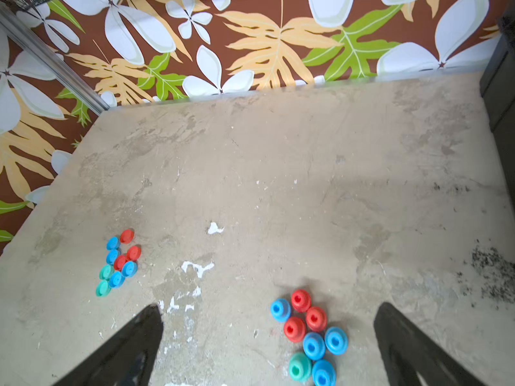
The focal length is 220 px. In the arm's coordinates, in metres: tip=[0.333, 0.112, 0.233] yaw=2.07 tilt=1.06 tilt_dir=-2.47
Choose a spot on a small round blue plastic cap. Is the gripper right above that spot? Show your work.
Small round blue plastic cap: pixel (314, 347)
Spot straight below the gripper: (315, 332)
Error right in the image ≈ -0.002 m
Error up in the image ≈ -0.014 m
Image right, in the arm's axes = (cos(yaw), sin(yaw)) = (cos(2.07), sin(2.07)) = (-0.479, 0.878)
Image up, in the arm's axes = (-sin(yaw), cos(yaw)) = (-0.878, -0.479)
Move = error right * image right + error up * image up = -0.002 * (-0.479, 0.878) + (-0.014) * (-0.878, -0.479) = (0.013, 0.005) m
Goal = tip + move = (0.333, 0.112) + (0.013, 0.005) = (0.346, 0.117) m
Distance to move = sqrt(0.013^2 + 0.005^2) = 0.014 m
Lined up (within 0.02 m)? 0.014 < 0.02, so yes
